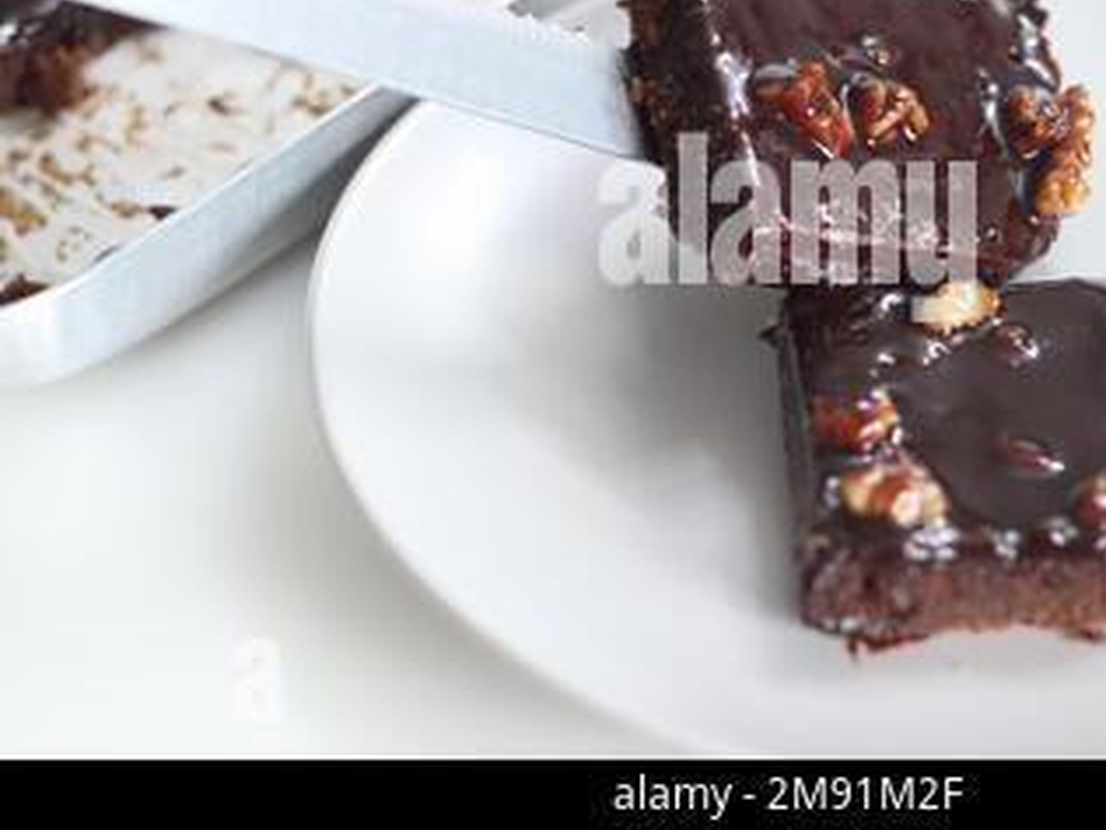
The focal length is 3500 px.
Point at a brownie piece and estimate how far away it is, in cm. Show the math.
Location: (855, 110)
Endpoints: (631, 50), (1083, 176)
Size in pixels = √((1083 − 631)² + (176 − 50)²) = 469 px
Actual size ≈ 6.0 cm
Depth = focal length × actual size ÷ size in pixels = 3500 × 6.0 ÷ 469 = 44.8 cm
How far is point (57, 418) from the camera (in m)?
0.471
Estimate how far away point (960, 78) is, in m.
0.453
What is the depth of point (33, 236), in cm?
48.8
